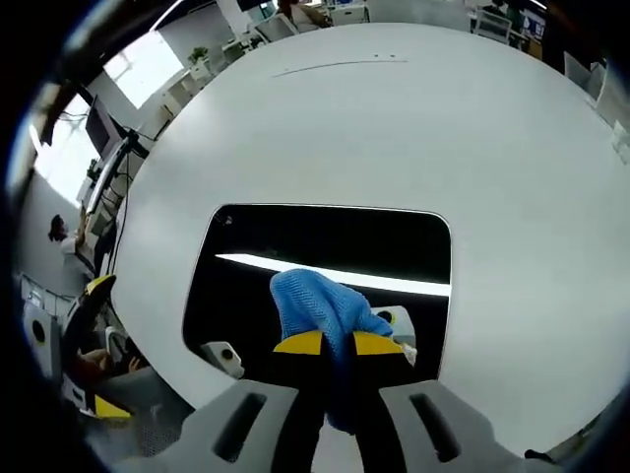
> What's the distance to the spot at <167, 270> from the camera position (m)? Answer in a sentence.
The spot at <167, 270> sits 0.198 meters from the camera.
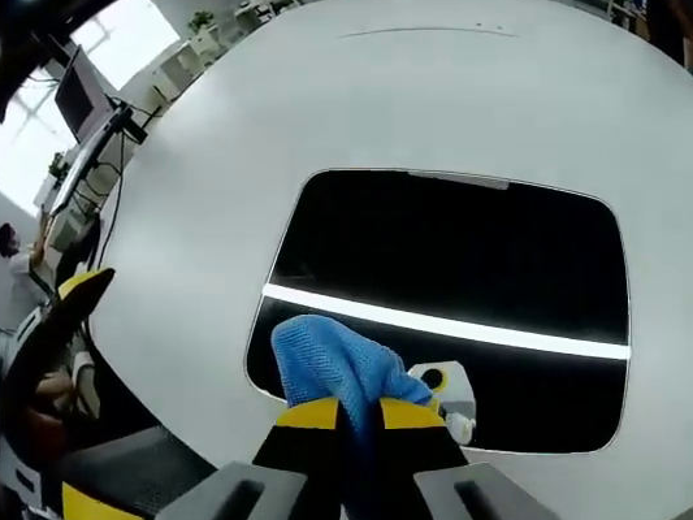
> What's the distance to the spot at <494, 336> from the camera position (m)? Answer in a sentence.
The spot at <494, 336> sits 0.122 meters from the camera.
